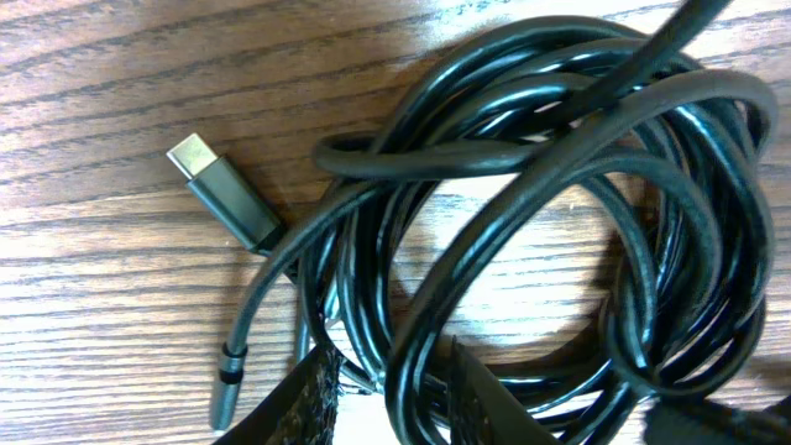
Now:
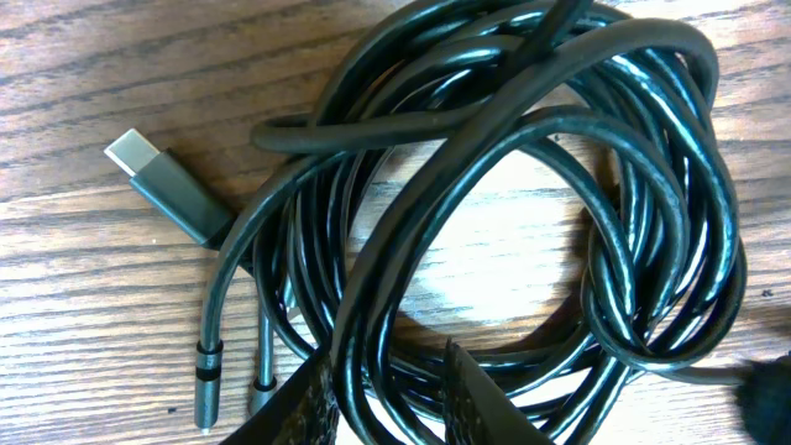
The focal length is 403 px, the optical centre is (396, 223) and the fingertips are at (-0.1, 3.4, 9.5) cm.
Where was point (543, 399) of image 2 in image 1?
[557, 413]
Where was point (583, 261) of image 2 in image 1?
[610, 285]
